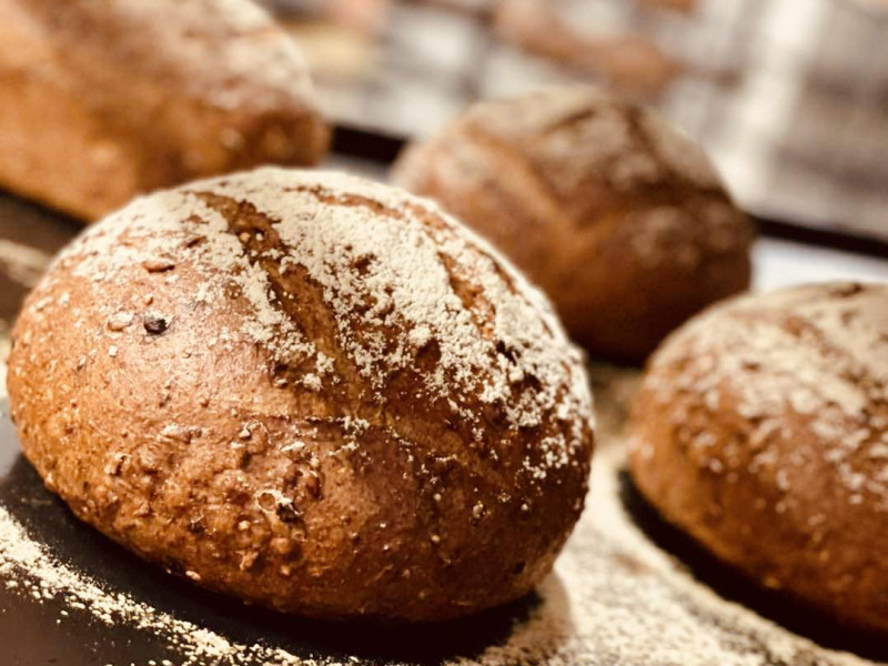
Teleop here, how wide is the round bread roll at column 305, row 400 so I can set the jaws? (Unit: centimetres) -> 18.6cm.
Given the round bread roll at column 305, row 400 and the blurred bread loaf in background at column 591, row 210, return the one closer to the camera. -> The round bread roll.
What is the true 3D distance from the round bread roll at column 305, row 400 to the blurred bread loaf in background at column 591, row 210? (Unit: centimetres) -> 30.3cm.
